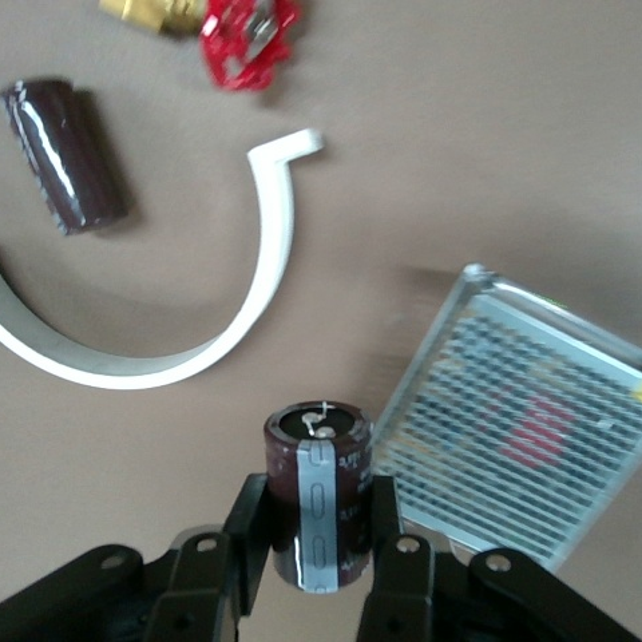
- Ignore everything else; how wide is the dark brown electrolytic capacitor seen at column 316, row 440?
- Roughly 2.8 centimeters.
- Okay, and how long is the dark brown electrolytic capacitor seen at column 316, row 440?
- Roughly 5.4 centimeters.
